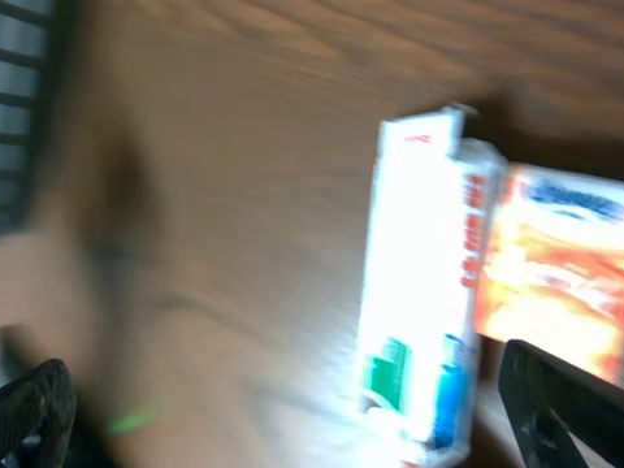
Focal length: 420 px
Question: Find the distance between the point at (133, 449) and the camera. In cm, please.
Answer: 36.4

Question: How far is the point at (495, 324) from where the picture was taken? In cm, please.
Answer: 18.8

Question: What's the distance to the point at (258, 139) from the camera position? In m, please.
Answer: 0.275

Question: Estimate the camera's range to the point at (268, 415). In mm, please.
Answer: 279

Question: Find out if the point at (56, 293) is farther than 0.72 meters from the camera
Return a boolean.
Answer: False

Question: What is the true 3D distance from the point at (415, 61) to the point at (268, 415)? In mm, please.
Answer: 232

